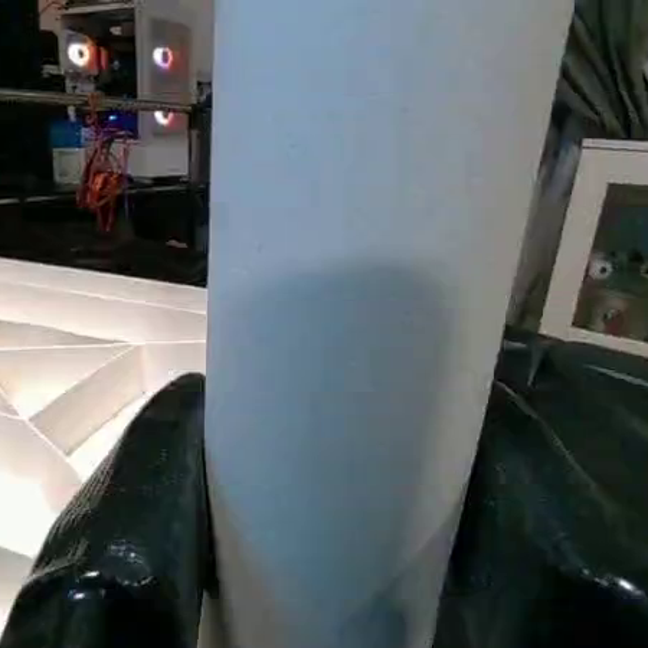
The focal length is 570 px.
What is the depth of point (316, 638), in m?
0.082
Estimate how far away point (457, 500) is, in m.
0.079
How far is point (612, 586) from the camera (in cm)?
5.6
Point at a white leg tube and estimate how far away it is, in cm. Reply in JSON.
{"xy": [379, 126], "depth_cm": 5.5}
